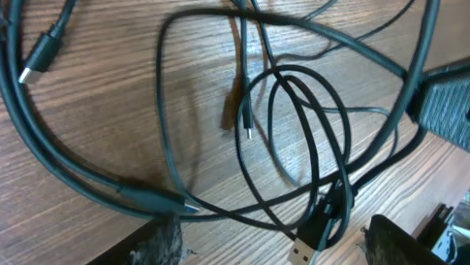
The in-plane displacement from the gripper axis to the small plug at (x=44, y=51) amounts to 10 centimetres left and 4 centimetres up.
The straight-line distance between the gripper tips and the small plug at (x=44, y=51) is 12 centimetres.
